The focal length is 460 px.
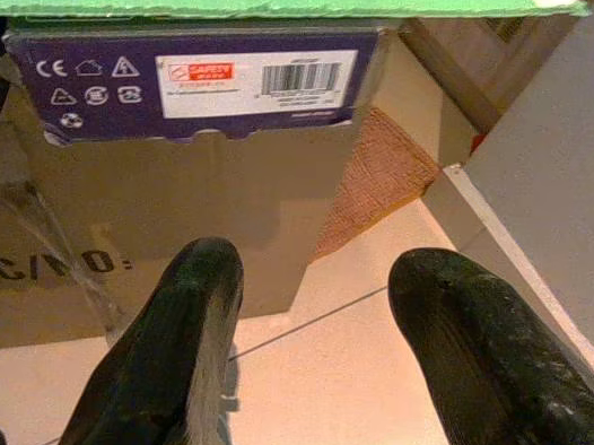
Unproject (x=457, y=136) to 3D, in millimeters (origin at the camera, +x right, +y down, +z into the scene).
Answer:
(291, -157, 844)

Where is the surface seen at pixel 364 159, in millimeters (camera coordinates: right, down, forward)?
(116, -109, 807)

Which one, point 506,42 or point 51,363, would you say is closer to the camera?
point 51,363

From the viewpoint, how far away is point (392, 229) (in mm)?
757

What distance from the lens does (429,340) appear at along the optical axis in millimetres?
86

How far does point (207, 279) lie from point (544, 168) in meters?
0.639

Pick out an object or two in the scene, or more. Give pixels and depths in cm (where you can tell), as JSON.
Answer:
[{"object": "tiled floor", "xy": [348, 381], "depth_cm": 64.3}, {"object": "brown cardboard box", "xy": [178, 188]}]

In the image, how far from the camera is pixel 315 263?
0.722 metres

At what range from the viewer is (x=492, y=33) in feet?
2.552

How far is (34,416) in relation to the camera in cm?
56.2

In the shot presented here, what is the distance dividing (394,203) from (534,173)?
219 millimetres

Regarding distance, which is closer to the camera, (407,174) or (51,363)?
(51,363)

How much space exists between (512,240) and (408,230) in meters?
0.154

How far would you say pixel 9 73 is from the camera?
0.164 meters

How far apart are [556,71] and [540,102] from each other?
0.043 metres

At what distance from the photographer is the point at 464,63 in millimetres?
851

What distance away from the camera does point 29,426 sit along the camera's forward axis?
55.7 cm

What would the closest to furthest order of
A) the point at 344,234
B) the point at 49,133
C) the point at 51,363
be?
the point at 49,133 → the point at 51,363 → the point at 344,234
